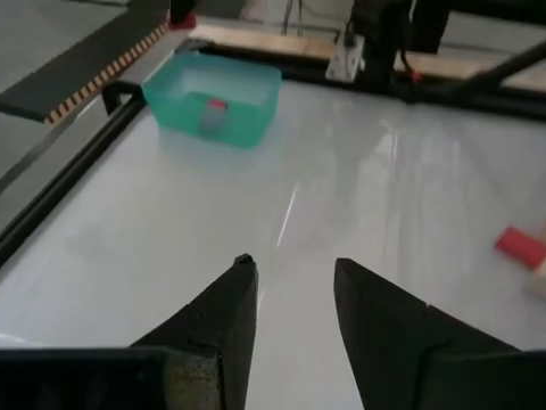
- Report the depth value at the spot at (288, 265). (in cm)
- 41 cm
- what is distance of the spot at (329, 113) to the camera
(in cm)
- 60 cm
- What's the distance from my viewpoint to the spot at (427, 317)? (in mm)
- 70 mm
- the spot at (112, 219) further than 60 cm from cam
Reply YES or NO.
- NO
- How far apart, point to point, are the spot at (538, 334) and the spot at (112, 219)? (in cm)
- 48 cm
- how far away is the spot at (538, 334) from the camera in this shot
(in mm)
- 362 mm
